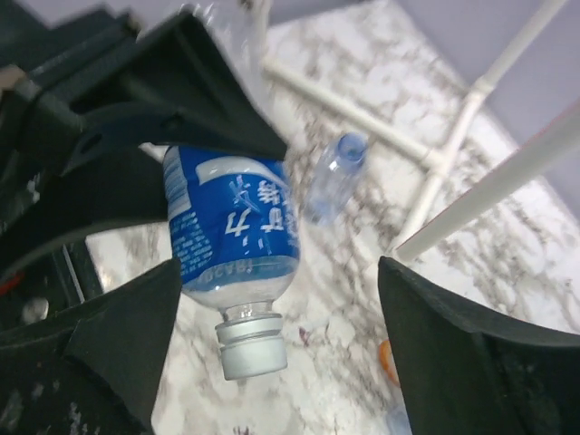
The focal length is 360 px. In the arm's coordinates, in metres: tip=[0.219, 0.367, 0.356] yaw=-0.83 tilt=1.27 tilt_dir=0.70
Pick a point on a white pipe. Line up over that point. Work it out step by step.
White pipe: at (558, 138)
Where the gripper would land: (278, 266)
Gap right in the image ≈ 0.187 m
Gap up in the image ≈ 0.099 m
Image right, in the arm's axes = (cos(yaw), sin(yaw)) = (cos(-0.83), sin(-0.83)) = (0.675, -0.738)
Image up, in the arm's axes = (-sin(yaw), cos(yaw)) = (0.738, 0.675)
Move = gap right · image right + gap up · image up = 0.187 · (0.675, -0.738) + 0.099 · (0.738, 0.675) = (0.199, -0.071) m
Goal = tip + move = (0.219, 0.367) + (0.199, -0.071) = (0.418, 0.296) m
Length of the move = √(0.199² + (-0.071)²) = 0.211 m
Lined up to begin with (within 0.02 m)? 0.211 ≥ 0.02, so no
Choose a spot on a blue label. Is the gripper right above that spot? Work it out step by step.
Blue label: at (232, 219)
Where the gripper would land: (278, 266)
Gap right in the image ≈ -0.021 m
Gap up in the image ≈ 0.017 m
Image right, in the arm's axes = (cos(yaw), sin(yaw)) = (cos(-0.83), sin(-0.83)) = (0.675, -0.738)
Image up, in the arm's axes = (-sin(yaw), cos(yaw)) = (0.738, 0.675)
Move = gap right · image right + gap up · image up = -0.021 · (0.675, -0.738) + 0.017 · (0.738, 0.675) = (-0.002, 0.027) m
Goal = tip + move = (0.219, 0.367) + (-0.002, 0.027) = (0.217, 0.394) m
Length of the move = √((-0.002)² + 0.027²) = 0.027 m
Lined up (within 0.02 m)? 0.027 ≥ 0.02, so no
